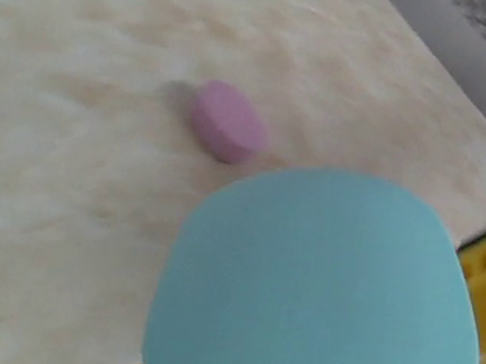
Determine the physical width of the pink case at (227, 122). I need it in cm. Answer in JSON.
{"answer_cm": 4.5}

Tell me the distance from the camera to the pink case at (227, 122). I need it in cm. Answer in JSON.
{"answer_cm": 41.0}

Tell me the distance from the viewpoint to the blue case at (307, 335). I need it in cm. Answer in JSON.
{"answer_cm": 7.3}

